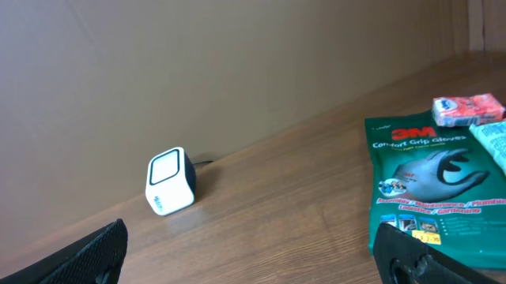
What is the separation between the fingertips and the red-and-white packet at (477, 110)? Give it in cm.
42.3 cm.
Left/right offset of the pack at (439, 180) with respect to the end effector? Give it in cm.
22.2 cm right.
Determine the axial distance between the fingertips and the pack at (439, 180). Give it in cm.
18.3 cm.
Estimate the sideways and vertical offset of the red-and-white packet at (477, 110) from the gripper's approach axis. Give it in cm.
31.8 cm right and 3.7 cm down.
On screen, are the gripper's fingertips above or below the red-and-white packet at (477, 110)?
Below.
